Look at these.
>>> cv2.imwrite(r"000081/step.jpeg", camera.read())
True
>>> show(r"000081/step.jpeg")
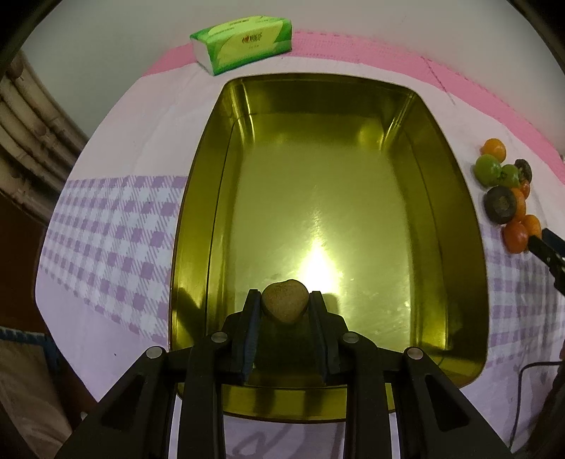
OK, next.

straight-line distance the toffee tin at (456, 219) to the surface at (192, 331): 184 mm
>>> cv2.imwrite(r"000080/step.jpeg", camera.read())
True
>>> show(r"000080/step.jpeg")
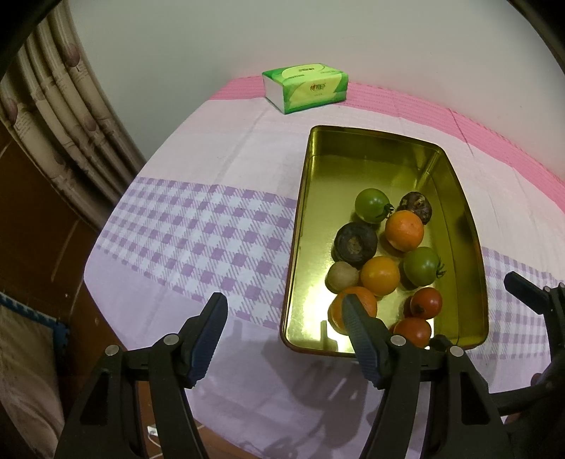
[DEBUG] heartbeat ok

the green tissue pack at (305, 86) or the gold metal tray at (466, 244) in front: the gold metal tray
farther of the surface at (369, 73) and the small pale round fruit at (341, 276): the surface at (369, 73)
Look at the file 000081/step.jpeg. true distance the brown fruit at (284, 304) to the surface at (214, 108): 140 mm
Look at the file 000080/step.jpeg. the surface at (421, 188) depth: 231 mm
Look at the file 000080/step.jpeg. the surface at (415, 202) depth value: 196 mm
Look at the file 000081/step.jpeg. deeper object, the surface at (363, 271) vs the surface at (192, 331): the surface at (363, 271)
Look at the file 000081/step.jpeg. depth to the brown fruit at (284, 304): 111 mm
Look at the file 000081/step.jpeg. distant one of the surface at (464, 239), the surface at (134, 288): the surface at (134, 288)
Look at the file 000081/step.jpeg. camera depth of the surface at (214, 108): 132 mm
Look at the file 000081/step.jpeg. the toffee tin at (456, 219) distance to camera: 116 mm
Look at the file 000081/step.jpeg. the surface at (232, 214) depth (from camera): 156 mm
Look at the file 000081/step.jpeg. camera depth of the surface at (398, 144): 172 mm
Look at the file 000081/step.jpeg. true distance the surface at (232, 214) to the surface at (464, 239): 166 mm
